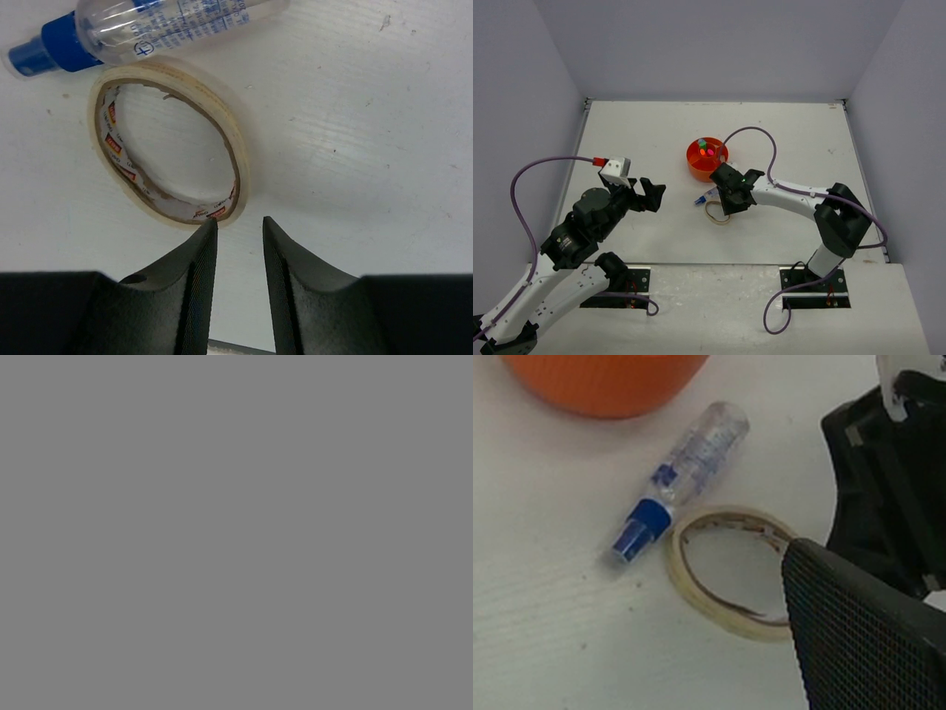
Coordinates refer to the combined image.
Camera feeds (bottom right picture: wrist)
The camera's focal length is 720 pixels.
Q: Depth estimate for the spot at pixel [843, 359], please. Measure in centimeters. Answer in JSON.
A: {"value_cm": 55.9}
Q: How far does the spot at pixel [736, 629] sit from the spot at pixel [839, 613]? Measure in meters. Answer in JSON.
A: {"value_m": 0.323}
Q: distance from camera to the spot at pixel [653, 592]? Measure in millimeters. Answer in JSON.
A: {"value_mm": 435}
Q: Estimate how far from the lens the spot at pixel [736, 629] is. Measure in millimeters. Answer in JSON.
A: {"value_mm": 444}
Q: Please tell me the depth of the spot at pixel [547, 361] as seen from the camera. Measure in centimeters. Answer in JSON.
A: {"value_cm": 39.3}
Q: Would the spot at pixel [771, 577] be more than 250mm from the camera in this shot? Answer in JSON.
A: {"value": true}
